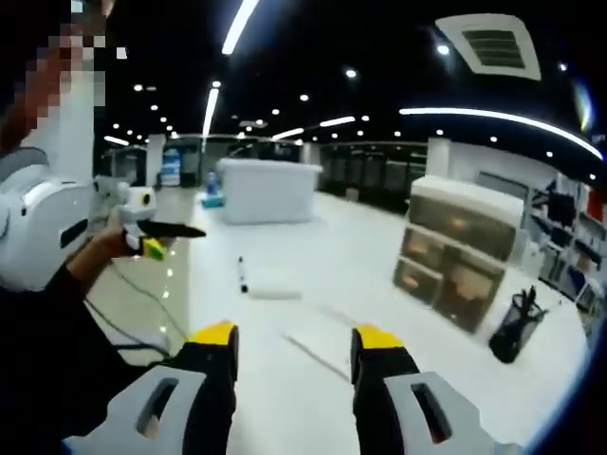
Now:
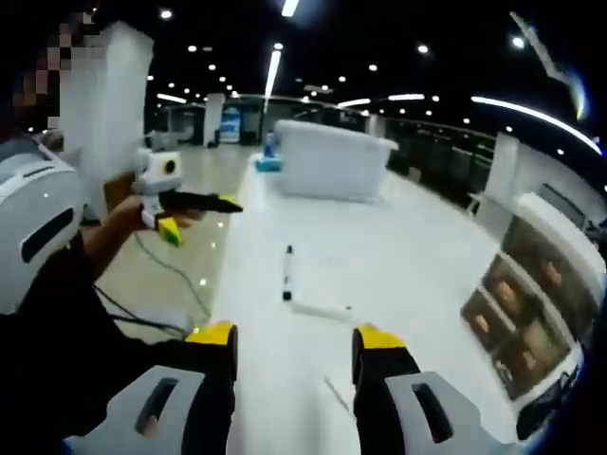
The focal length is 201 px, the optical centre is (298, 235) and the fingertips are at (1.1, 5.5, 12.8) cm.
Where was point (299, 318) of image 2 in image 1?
[257, 302]
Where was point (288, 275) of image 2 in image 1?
[243, 276]
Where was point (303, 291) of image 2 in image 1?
[257, 283]
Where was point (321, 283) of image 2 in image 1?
[270, 277]
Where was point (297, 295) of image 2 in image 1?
[252, 286]
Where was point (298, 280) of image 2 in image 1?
[251, 277]
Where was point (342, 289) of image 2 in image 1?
[289, 279]
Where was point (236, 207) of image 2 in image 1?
[201, 232]
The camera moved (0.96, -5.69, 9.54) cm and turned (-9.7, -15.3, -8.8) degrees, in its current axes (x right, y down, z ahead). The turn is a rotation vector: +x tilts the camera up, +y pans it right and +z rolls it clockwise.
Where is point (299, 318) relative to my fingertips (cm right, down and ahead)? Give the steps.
Match in image 1: (257, 302)
Lens distortion: small
With the camera's turn undone = (257, 302) rotated by (9.7, 15.3, 8.8) degrees = (305, 262)
Disparity in y = 262 - 318 = -56 px
Pixels from centre = 262 - 235 = 27 px
Depth = (focal length · move down - pixels from centre · move ahead) / disparity = (201 · (-5.69) - 27 · 9.54) / (-56) = (-1143.69 - 257.58) / (-56) = -1401.27 / (-56) = 25.0 cm
Right of the camera ≈ 0.1 cm
Down from the camera ≈ 11.0 cm
From the fingertips = (right, down, depth) - fingertips = (0.1, 11.0, 25.0) - (1.1, 5.5, 12.8) = (-1.0, 5.5, 12.2) cm
Between the fingers? no
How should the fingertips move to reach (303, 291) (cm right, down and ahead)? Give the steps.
Match in image 1: (257, 283)
Lens distortion: small
With the camera's turn undone = (257, 283) rotated by (9.7, 15.3, 8.8) degrees = (308, 245)
Disparity in y = 245 - 291 = -46 px
Pixels from centre = 245 - 235 = 10 px
Depth = (focal length · move down - pixels from centre · move ahead) / disparity = (201 · (-5.69) - 10 · 9.54) / (-46) = (-1143.69 - 95.4) / (-46) = -1239.09 / (-46) = 26.9 cm
Right of the camera ≈ 0.6 cm
Down from the camera ≈ 7.8 cm
From the fingertips = (right, down, depth) - fingertips = (0.6, 7.8, 26.9) - (1.1, 5.5, 12.8) = (-0.5, 2.3, 14.1) cm
Between the fingers? no
